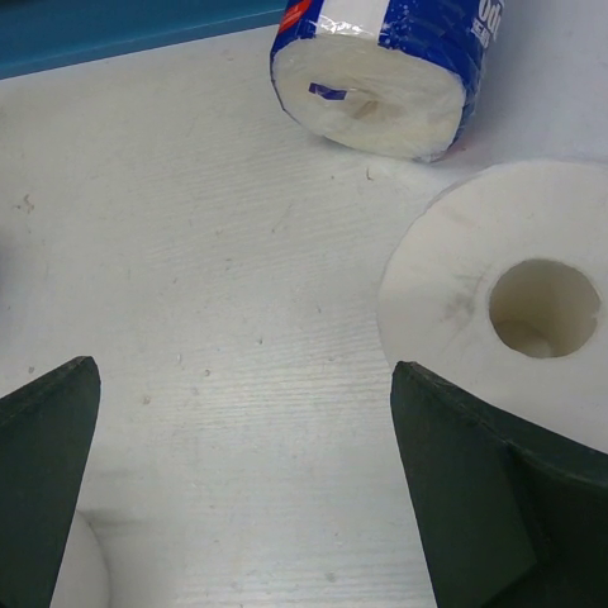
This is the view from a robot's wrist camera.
Is the blue-and-white roll seen at (x=375, y=60) situated to the left of the gripper?
a) No b) Yes

a

Would a rightward motion of the gripper carry it away from the white roll seen at (x=561, y=297)?
a) Yes b) No

b

Can you tell me whether moving the gripper 40 centimetres forward would leave its fingertips short of the blue-and-white roll seen at (x=375, y=60)?
a) Yes b) No

b

